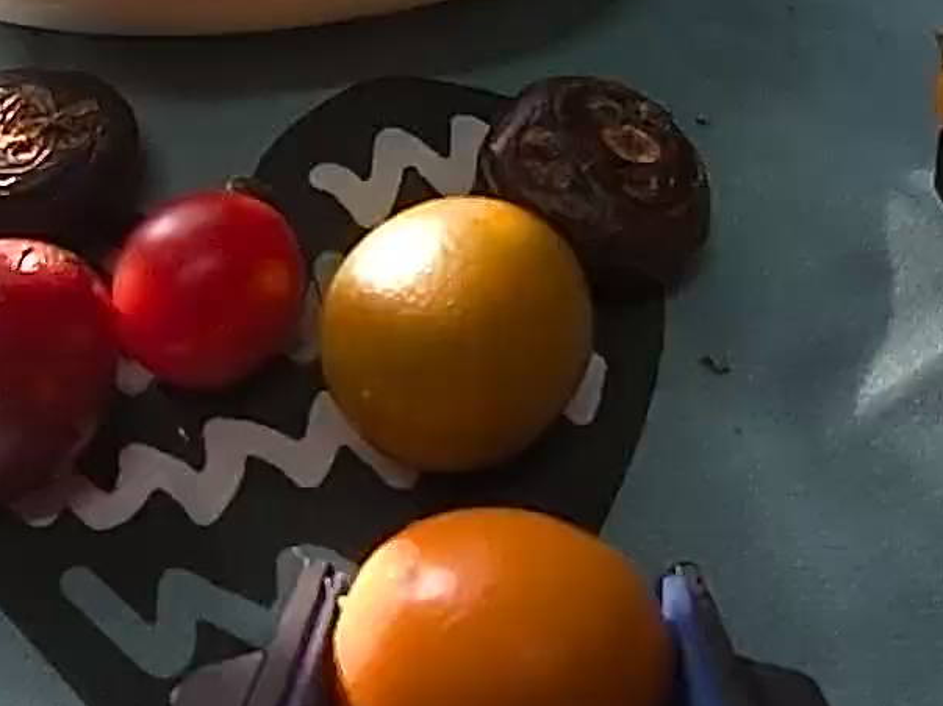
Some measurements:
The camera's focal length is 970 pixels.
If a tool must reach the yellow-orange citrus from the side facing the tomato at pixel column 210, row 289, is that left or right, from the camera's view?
left

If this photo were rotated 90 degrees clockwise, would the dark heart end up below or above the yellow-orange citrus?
above

